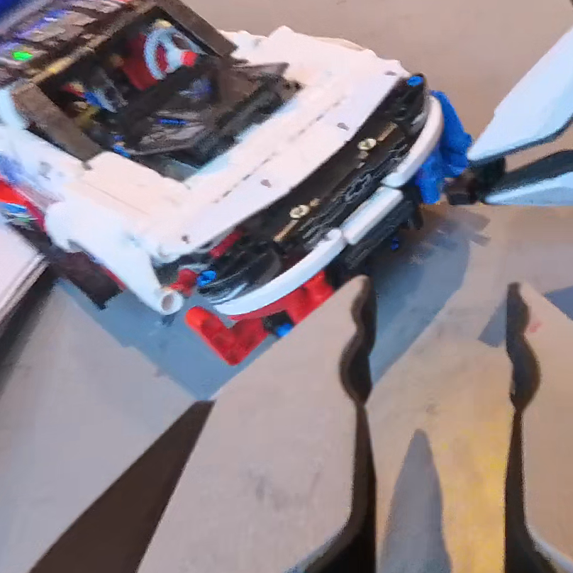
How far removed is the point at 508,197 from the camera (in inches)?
6.52

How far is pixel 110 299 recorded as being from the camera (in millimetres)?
283

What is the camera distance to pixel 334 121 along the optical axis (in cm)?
19.0

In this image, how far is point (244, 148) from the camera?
19.8cm

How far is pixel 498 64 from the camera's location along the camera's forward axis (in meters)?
0.298

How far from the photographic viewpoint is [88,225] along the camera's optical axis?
8.10 inches

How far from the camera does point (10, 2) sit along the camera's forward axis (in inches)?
22.00

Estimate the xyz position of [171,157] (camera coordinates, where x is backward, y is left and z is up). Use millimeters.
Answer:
(-236, 36, 46)

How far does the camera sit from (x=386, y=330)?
215mm

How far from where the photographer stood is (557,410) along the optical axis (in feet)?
0.269
